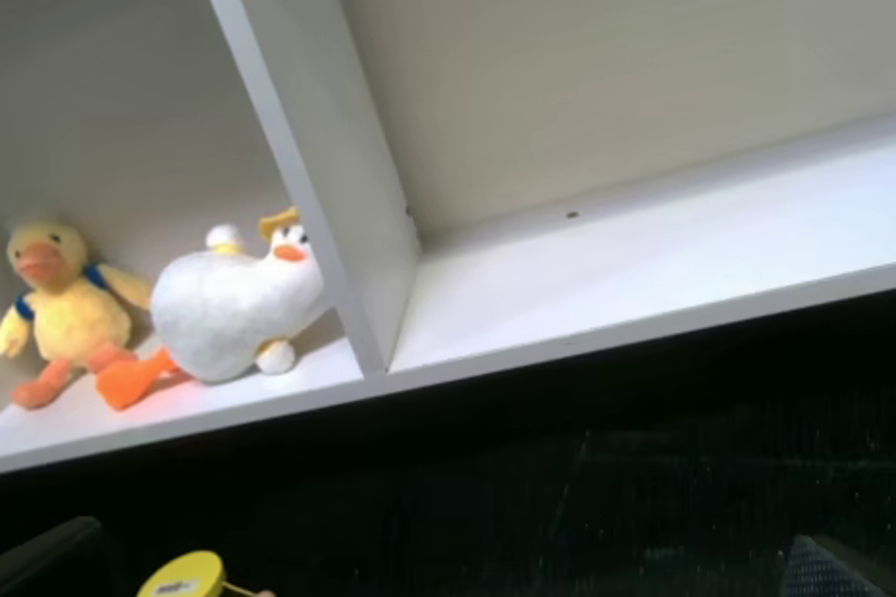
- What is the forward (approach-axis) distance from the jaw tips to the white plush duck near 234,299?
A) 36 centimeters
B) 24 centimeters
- B) 24 centimeters
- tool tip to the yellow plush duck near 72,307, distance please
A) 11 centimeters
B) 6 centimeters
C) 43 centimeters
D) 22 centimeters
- C) 43 centimeters
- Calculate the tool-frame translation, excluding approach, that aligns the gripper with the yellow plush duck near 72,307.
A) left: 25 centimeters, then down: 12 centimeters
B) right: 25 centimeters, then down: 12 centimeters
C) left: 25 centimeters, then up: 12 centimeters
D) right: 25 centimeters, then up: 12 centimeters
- A) left: 25 centimeters, then down: 12 centimeters
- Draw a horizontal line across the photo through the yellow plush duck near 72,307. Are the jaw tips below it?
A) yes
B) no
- A) yes
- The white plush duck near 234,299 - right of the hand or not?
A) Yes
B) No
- B) No
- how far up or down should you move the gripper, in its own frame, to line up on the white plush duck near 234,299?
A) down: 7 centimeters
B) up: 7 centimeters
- A) down: 7 centimeters
